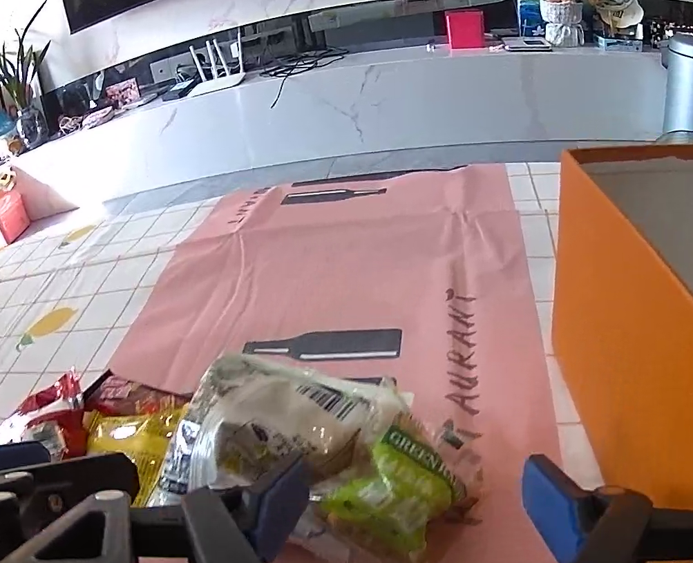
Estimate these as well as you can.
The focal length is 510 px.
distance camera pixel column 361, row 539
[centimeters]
About 17.4 centimeters from the camera.
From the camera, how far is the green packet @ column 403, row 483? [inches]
Estimated at 6.7 inches.
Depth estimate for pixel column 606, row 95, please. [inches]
About 56.5 inches.
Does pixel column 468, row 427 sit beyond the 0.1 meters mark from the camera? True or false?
true
